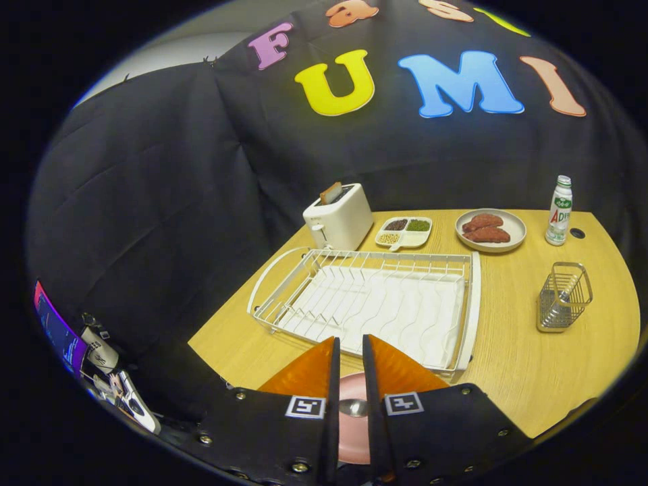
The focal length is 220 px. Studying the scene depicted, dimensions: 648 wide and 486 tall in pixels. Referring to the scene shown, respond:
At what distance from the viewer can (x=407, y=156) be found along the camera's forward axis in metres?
0.645

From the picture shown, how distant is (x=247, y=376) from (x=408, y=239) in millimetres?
545

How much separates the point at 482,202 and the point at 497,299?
0.456 m

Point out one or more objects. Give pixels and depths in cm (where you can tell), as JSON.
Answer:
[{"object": "wooden table", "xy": [520, 364], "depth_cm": 17.6}, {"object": "spoon", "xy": [354, 407]}, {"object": "white toaster", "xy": [338, 217], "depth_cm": 55.7}, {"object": "pink plate", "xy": [351, 439]}, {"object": "white wire dish rack", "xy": [377, 304]}, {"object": "bottle", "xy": [560, 210]}]

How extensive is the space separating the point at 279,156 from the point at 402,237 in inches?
25.69

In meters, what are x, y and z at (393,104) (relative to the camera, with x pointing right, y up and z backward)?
(0.205, 0.519, -0.553)

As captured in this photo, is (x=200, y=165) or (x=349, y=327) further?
(x=200, y=165)

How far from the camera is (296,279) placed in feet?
1.882

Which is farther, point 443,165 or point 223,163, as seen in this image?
point 223,163

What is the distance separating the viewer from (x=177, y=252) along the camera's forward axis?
0.758 m

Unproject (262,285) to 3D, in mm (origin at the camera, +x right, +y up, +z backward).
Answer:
(-184, -141, -631)

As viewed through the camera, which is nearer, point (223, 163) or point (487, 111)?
point (487, 111)

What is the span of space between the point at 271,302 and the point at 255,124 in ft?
2.802

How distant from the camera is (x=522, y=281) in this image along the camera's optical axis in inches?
11.88

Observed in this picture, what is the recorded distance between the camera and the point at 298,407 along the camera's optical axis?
5.9 cm

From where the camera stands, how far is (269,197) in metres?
1.037

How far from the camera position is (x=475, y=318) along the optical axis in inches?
6.61

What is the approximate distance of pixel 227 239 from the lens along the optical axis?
0.921 metres
